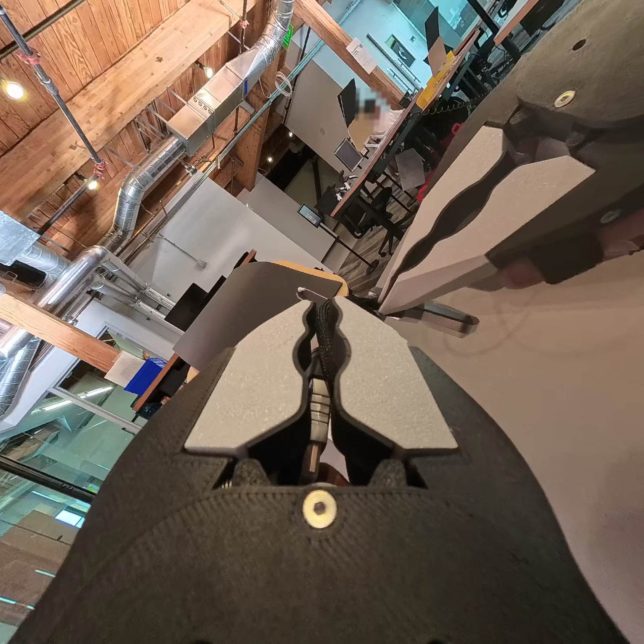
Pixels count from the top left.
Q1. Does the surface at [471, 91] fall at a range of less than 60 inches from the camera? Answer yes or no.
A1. No

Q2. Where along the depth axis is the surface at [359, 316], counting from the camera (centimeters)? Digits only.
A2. 10.9

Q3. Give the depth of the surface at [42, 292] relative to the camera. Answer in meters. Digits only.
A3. 2.546

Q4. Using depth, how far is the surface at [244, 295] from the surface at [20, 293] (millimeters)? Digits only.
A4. 3448

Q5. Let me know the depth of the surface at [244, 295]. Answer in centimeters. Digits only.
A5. 62.7

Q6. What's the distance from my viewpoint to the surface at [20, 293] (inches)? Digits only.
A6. 104.5

